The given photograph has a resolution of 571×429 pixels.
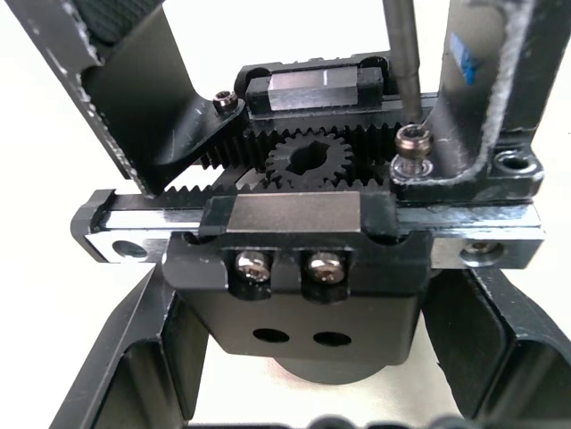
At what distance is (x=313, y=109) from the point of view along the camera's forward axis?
74mm

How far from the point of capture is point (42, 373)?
0.351ft

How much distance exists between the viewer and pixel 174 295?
0.233 ft

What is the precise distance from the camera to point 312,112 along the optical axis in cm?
7.4

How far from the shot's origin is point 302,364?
3.56 inches

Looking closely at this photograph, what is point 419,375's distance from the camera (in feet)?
0.274

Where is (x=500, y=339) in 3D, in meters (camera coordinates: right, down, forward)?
(0.037, 0.021, 0.061)

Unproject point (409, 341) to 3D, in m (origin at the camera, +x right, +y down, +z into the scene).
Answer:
(0.022, 0.022, 0.062)

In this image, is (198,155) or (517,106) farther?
(198,155)

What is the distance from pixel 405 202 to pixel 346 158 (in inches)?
0.84

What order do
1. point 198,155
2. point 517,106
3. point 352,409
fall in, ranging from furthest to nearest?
1. point 352,409
2. point 198,155
3. point 517,106

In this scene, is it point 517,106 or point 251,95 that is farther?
point 251,95

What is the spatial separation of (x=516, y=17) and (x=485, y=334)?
5.3cm

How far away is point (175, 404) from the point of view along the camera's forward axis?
0.241 ft

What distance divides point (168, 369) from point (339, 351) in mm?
33

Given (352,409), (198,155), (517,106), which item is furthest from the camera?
(352,409)

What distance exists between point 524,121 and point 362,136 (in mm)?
29

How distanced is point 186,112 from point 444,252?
2.15 inches

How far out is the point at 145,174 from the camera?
0.057m

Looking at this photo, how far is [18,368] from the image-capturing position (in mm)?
110

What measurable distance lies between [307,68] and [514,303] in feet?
0.200

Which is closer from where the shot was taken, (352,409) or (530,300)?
(530,300)

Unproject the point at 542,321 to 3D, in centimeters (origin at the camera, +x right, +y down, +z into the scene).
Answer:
(4.5, 1.8, 6.1)
